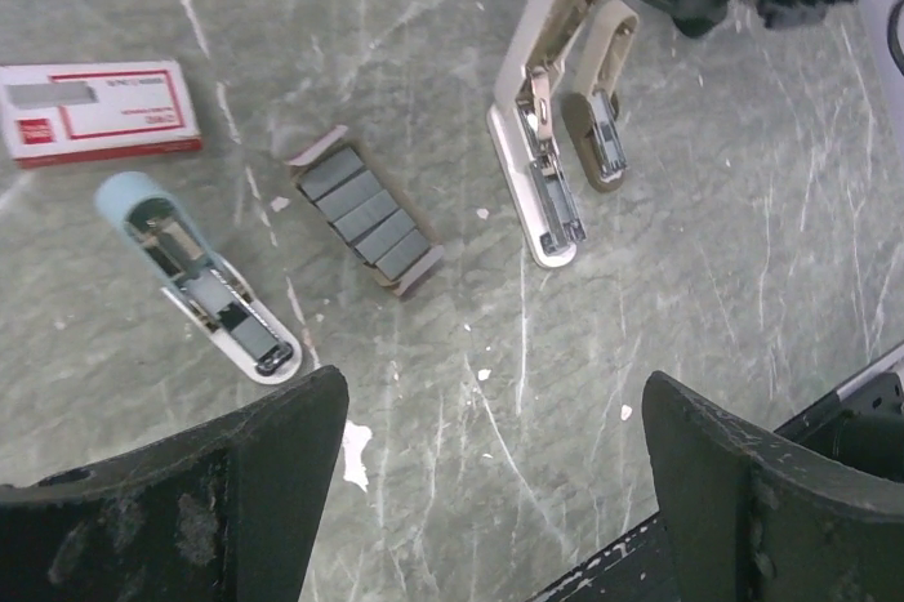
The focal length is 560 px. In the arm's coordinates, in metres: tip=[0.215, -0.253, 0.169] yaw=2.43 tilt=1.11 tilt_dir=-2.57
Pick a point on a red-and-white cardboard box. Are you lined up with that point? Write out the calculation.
Red-and-white cardboard box: at (92, 110)
Going straight down, the gripper lands at: (351, 384)
Offset right in the image ~ -0.118 m
Offset up in the image ~ 0.112 m
Image right, in the arm's axes = (cos(yaw), sin(yaw)) = (cos(2.43), sin(2.43)) = (-0.757, 0.653)
Image up, in the arm's axes = (-sin(yaw), cos(yaw)) = (-0.653, -0.757)
Move = offset right * image right + offset up * image up = -0.118 * (-0.757, 0.653) + 0.112 * (-0.653, -0.757) = (0.016, -0.162) m
Target = tip + move = (0.215, -0.253) + (0.016, -0.162) = (0.231, -0.415) m
Distance to move = sqrt(0.016**2 + (-0.162)**2) = 0.163 m
Lined up (within 0.02 m)? 0.163 >= 0.02, so no
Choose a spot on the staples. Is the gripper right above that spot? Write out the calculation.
Staples: at (363, 222)
Going straight down, the gripper lands at: (351, 384)
Offset right in the image ~ -0.001 m
Offset up in the image ~ 0.084 m
Image right, in the arm's axes = (cos(yaw), sin(yaw)) = (cos(2.43), sin(2.43)) = (-0.757, 0.653)
Image up, in the arm's axes = (-sin(yaw), cos(yaw)) = (-0.653, -0.757)
Move = offset right * image right + offset up * image up = -0.001 * (-0.757, 0.653) + 0.084 * (-0.653, -0.757) = (-0.054, -0.064) m
Target = tip + move = (0.215, -0.253) + (-0.054, -0.064) = (0.161, -0.317) m
Distance to move = sqrt((-0.054)**2 + (-0.064)**2) = 0.084 m
Lined up (within 0.02 m)? 0.084 >= 0.02, so no
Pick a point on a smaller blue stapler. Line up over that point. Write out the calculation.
Smaller blue stapler: at (208, 290)
Going straight down, the gripper lands at: (351, 384)
Offset right in the image ~ -0.069 m
Offset up in the image ~ 0.040 m
Image right, in the arm's axes = (cos(yaw), sin(yaw)) = (cos(2.43), sin(2.43)) = (-0.757, 0.653)
Image up, in the arm's axes = (-sin(yaw), cos(yaw)) = (-0.653, -0.757)
Move = offset right * image right + offset up * image up = -0.069 * (-0.757, 0.653) + 0.040 * (-0.653, -0.757) = (0.026, -0.075) m
Target = tip + move = (0.215, -0.253) + (0.026, -0.075) = (0.241, -0.328) m
Distance to move = sqrt(0.026**2 + (-0.075)**2) = 0.079 m
Lined up to begin with (within 0.02 m)? 0.079 >= 0.02, so no
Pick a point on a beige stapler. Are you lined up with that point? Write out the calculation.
Beige stapler: at (543, 168)
Going straight down, the gripper lands at: (351, 384)
Offset right in the image ~ 0.095 m
Offset up in the image ~ 0.126 m
Image right, in the arm's axes = (cos(yaw), sin(yaw)) = (cos(2.43), sin(2.43)) = (-0.757, 0.653)
Image up, in the arm's axes = (-sin(yaw), cos(yaw)) = (-0.653, -0.757)
Move = offset right * image right + offset up * image up = 0.095 * (-0.757, 0.653) + 0.126 * (-0.653, -0.757) = (-0.154, -0.033) m
Target = tip + move = (0.215, -0.253) + (-0.154, -0.033) = (0.061, -0.286) m
Distance to move = sqrt((-0.154)**2 + (-0.033)**2) = 0.157 m
Lined up (within 0.02 m)? 0.157 >= 0.02, so no
